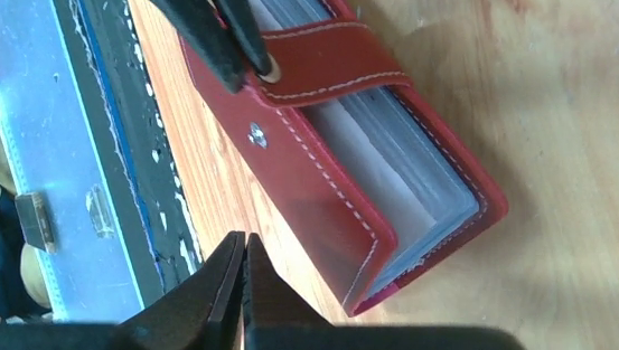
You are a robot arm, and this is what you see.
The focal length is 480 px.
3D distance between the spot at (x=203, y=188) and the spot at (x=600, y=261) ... 190 mm
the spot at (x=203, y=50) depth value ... 91 mm
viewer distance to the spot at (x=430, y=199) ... 120 mm
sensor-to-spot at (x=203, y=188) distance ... 261 mm
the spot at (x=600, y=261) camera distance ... 122 mm
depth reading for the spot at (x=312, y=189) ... 117 mm
